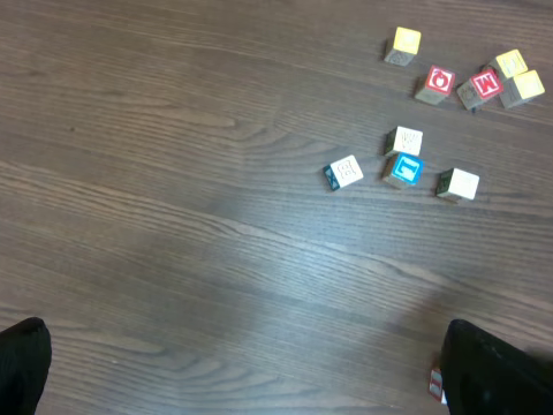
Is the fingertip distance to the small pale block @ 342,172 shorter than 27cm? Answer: Nope
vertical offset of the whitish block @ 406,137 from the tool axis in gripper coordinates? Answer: Down by 4.5cm
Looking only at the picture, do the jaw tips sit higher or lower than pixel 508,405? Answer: Higher
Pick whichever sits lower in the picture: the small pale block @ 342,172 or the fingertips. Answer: The fingertips
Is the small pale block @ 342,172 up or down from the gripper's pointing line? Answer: Down
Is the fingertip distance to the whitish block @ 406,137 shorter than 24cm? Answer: Nope
